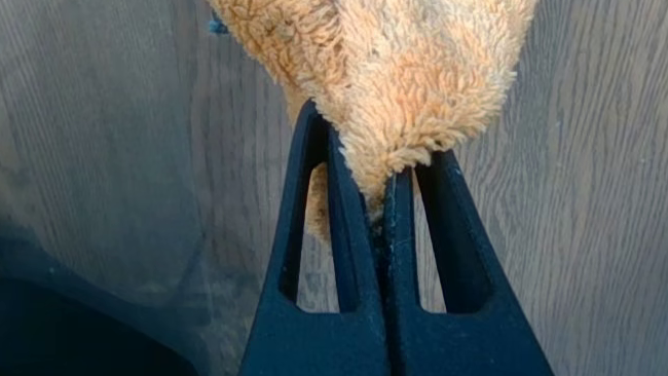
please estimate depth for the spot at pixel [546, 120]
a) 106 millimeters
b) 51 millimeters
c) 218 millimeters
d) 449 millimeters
d
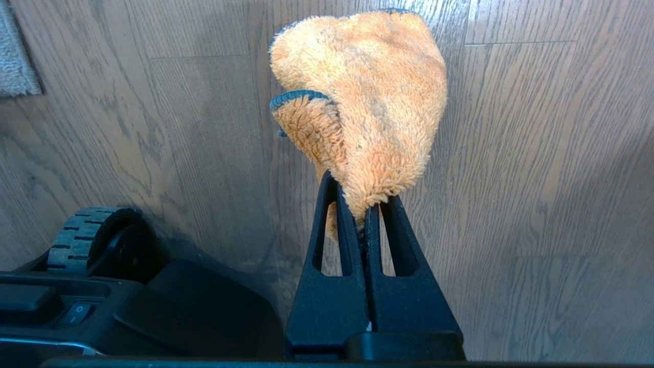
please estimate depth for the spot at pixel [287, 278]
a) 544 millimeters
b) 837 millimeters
a
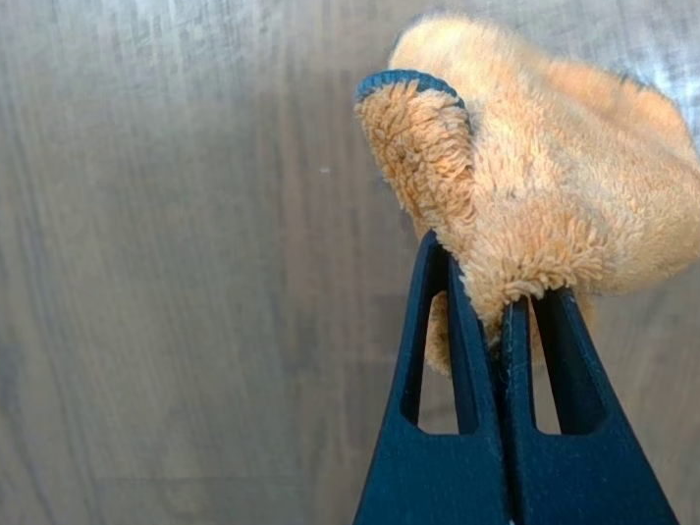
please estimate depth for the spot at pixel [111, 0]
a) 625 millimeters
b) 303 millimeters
b
